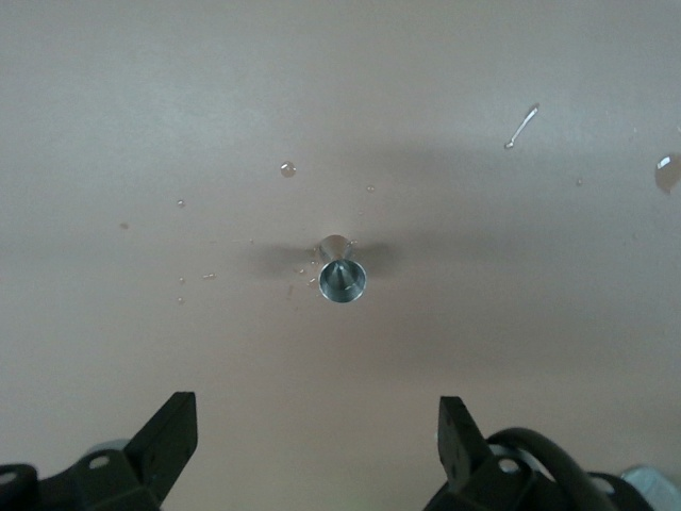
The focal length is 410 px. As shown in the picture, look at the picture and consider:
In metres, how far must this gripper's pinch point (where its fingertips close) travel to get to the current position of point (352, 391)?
0.442

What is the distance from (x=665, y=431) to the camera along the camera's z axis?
660mm

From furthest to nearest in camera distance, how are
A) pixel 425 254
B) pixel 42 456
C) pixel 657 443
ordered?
pixel 657 443, pixel 42 456, pixel 425 254

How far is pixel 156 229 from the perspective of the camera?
0.500 metres

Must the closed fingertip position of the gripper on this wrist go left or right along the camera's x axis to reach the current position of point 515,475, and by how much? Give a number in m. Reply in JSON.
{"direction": "right", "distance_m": 0.055}

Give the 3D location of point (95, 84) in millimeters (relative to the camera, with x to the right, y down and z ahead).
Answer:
(-273, -193, 449)

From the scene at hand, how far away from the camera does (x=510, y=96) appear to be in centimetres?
49.0

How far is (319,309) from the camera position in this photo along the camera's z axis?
547 millimetres

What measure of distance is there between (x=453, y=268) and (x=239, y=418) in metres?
0.365

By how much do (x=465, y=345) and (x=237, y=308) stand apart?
12.55 inches

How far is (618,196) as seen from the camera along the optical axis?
539mm

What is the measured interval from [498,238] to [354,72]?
276 mm

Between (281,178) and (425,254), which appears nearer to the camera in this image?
(281,178)

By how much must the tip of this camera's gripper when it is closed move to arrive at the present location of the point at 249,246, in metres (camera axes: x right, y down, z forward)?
(-0.107, -0.079, 0.351)

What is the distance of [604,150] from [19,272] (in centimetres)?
74.5

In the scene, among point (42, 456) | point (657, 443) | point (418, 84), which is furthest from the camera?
point (657, 443)

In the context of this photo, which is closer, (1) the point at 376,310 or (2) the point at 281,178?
(2) the point at 281,178

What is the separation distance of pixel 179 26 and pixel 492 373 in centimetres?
59.5

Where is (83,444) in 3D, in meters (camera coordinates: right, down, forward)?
(-0.367, 0.260, 0.575)

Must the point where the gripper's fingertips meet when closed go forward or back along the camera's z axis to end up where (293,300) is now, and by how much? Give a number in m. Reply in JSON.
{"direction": "forward", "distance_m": 0.376}

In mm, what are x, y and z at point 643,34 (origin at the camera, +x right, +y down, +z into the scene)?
(353, -266, 483)

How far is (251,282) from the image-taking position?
1.734 ft

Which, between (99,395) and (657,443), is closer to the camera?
(99,395)

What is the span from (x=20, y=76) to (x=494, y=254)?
0.589 metres

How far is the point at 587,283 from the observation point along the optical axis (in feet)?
1.876

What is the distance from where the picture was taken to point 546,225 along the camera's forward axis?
1.777 feet

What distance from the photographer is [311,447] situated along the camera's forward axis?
23.97 inches
